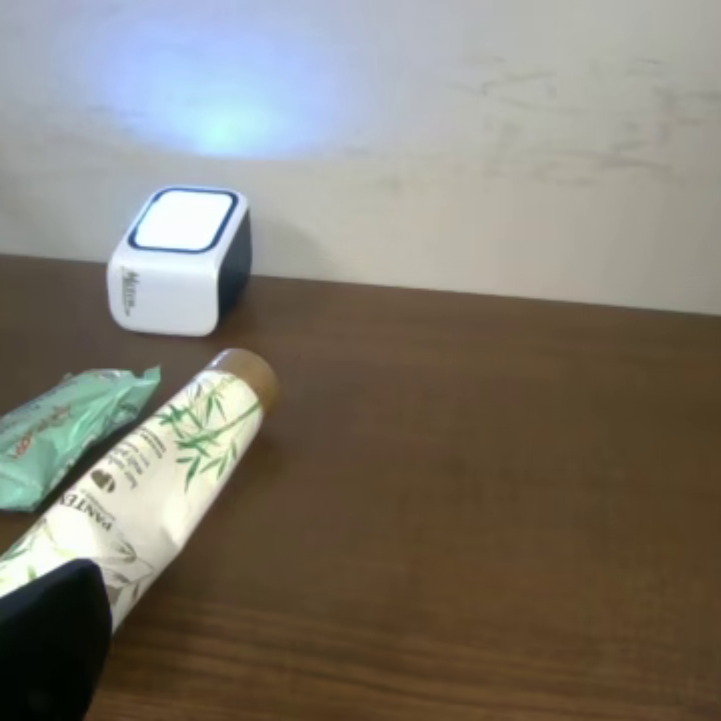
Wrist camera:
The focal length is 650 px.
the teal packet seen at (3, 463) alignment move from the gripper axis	212 mm to the left, then 112 mm down
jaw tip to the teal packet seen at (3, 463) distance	312 mm
